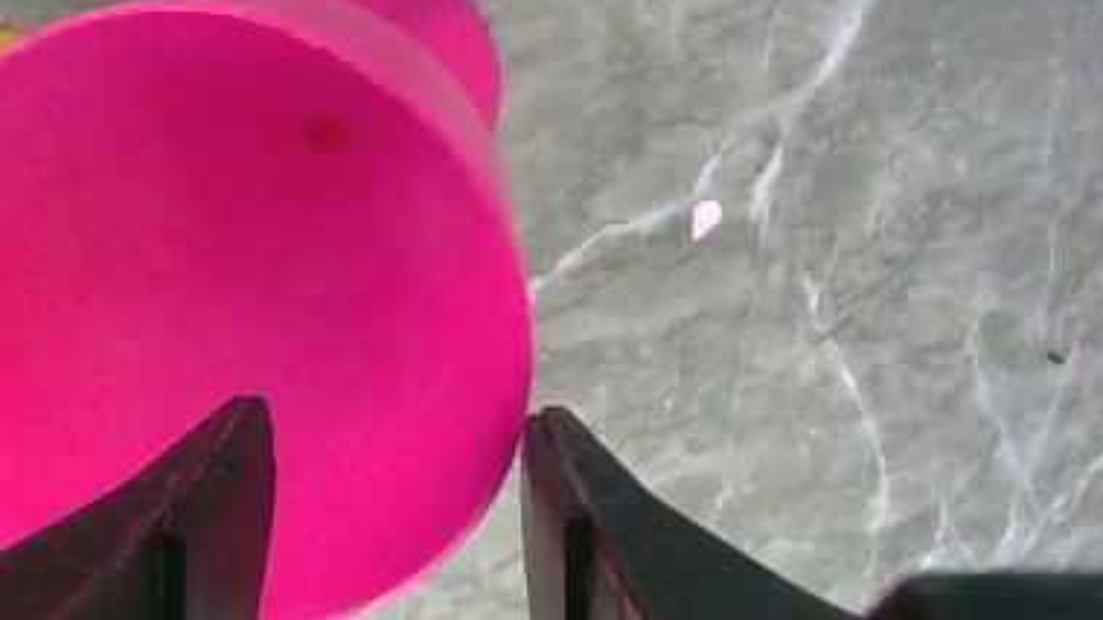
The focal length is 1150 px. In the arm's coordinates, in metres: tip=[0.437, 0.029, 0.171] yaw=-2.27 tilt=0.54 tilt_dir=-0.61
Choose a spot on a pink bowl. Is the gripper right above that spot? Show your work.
Pink bowl: at (190, 205)
Going straight down, the gripper lands at: (430, 334)
Offset right in the image ~ -0.038 m
Offset up in the image ~ 0.017 m
Image right, in the arm's axes = (cos(yaw), sin(yaw)) = (cos(-2.27), sin(-2.27)) = (-0.644, -0.765)
Image up, in the arm's axes = (-sin(yaw), cos(yaw)) = (0.765, -0.644)
Move = offset right * image right + offset up * image up = -0.038 * (-0.644, -0.765) + 0.017 * (0.765, -0.644) = (0.037, 0.018) m
New position = tip + move = (0.437, 0.029) + (0.037, 0.018) = (0.474, 0.047) m
Length of the move = sqrt(0.037**2 + 0.018**2) = 0.041 m
Lined up (within 0.02 m)? 0.041 >= 0.02, so no
